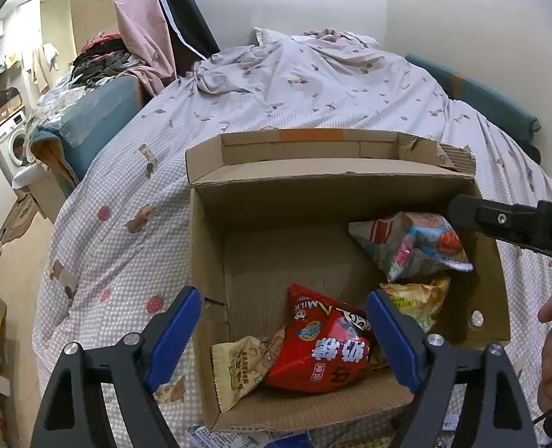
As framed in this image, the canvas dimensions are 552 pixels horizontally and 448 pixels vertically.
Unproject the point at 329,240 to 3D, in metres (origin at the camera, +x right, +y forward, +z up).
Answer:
(0.060, 0.264, -0.019)

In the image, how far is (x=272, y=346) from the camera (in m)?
0.197

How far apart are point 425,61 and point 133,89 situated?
1.416m

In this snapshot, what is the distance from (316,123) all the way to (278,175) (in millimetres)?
401

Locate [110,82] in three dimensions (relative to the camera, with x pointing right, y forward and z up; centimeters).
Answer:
(-43.6, 42.8, 37.0)

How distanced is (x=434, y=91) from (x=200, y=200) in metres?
1.023

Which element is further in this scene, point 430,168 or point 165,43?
point 165,43

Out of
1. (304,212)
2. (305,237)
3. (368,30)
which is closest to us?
(304,212)

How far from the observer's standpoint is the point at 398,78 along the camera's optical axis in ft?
2.564

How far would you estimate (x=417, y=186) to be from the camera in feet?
0.643

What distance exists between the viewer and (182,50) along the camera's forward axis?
0.846 metres

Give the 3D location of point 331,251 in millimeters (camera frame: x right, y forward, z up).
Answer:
(62, 259, -30)

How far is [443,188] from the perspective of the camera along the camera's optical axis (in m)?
0.200

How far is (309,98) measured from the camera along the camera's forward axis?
0.692 m

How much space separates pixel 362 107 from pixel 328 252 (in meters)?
0.543

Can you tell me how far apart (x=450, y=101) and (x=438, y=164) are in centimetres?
73.0

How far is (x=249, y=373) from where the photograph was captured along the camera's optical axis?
18.1 centimetres

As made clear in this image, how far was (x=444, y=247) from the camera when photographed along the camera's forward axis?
0.187 m

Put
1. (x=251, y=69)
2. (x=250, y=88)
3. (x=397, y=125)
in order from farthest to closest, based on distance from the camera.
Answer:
(x=251, y=69) > (x=250, y=88) > (x=397, y=125)

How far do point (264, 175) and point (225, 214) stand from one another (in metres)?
0.061

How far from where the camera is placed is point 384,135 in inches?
13.25

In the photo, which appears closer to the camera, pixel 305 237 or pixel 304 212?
pixel 304 212
